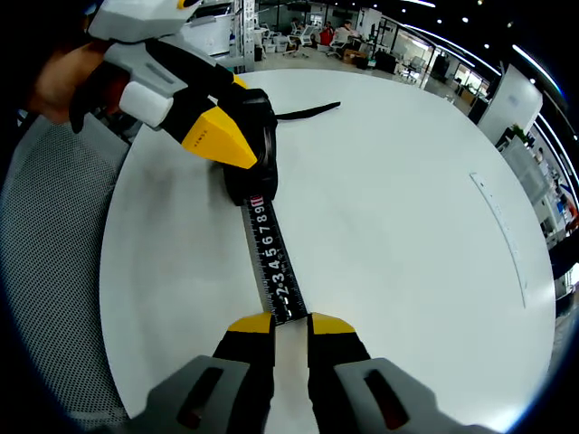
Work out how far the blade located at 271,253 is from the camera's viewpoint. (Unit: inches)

5.5 in

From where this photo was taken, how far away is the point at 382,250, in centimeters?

15.5 cm

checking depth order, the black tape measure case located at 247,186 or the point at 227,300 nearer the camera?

the point at 227,300

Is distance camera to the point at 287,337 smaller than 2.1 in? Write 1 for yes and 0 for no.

0

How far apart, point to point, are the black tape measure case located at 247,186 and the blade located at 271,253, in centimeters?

5.8 cm

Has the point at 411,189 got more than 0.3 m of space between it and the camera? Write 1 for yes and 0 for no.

0

